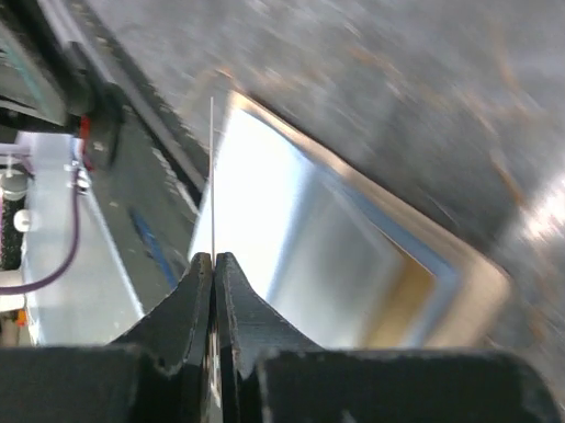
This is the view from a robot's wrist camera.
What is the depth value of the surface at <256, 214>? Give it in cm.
22.4 centimeters
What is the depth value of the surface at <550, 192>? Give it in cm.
13.4 centimeters
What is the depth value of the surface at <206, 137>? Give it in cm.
28.0 centimeters
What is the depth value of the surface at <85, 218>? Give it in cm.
49.0 centimeters
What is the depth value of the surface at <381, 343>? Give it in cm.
15.9 centimeters
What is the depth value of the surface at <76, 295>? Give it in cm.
53.2 centimeters
